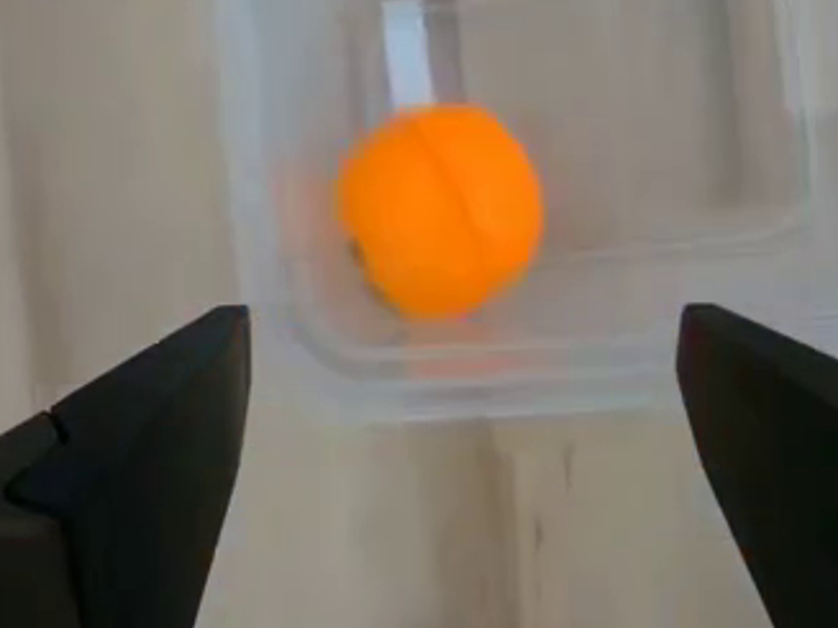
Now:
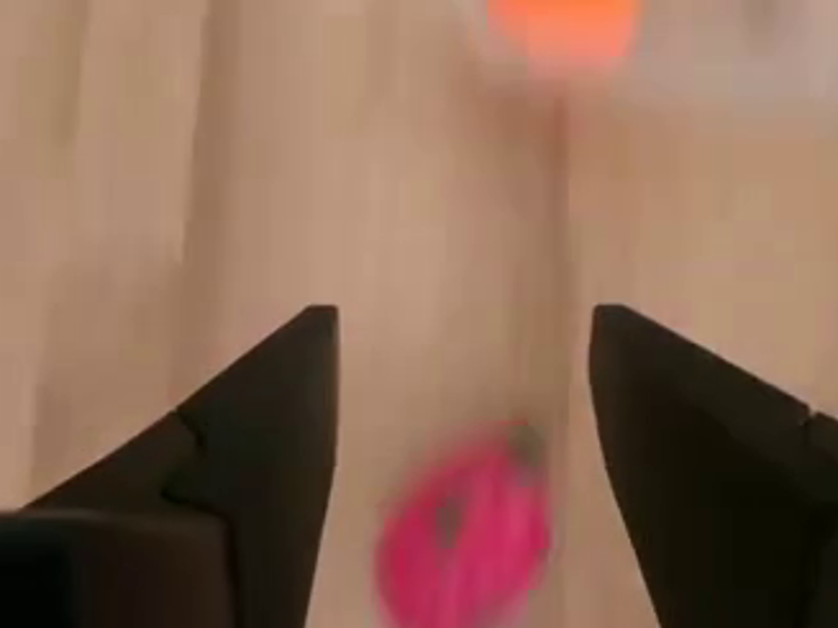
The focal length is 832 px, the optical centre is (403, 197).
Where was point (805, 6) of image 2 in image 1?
[785, 92]
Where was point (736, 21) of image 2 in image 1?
[693, 127]
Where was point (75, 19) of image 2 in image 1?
out of view
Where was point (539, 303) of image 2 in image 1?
[470, 527]
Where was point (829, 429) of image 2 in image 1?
on the gripper
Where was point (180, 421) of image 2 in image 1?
on the gripper
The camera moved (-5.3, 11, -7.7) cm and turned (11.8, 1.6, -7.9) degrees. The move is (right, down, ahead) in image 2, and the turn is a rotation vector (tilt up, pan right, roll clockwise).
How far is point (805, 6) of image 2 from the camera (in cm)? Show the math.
Same point in image 1: (785, 92)
Lens distortion: small
Corrected for the turn = (785, 92) rotated by (-11.8, -1.6, 7.9) degrees = (757, 315)
Disparity in y = 315 − 6 = 309 px
Pixels from centre = 315 − 197 = 118 px
Depth = (focal length × move down − pixels from centre × move ahead) / disparity = (832 × 11 − 118 × (-7.7)) / 309 = (9152 − (-908.6)) / 309 = 10060.6 / 309 = 32.6 cm
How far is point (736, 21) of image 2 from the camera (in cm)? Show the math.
Same point in image 1: (693, 127)
Lens distortion: small
Corrected for the turn = (693, 127) rotated by (-11.8, -1.6, 7.9) degrees = (665, 337)
Disparity in y = 337 − 21 = 316 px
Pixels from centre = 337 − 197 = 140 px
Depth = (focal length × move down − pixels from centre × move ahead) / disparity = (832 × 11 − 140 × (-7.7)) / 316 = (9152 − (-1078)) / 316 = 10230 / 316 = 32.4 cm
